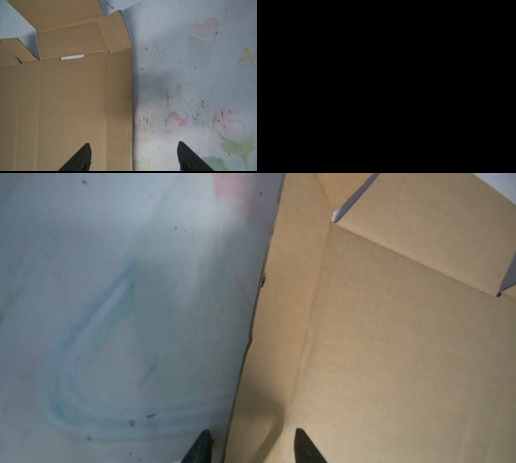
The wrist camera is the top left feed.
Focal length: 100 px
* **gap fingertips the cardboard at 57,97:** 18.9 cm
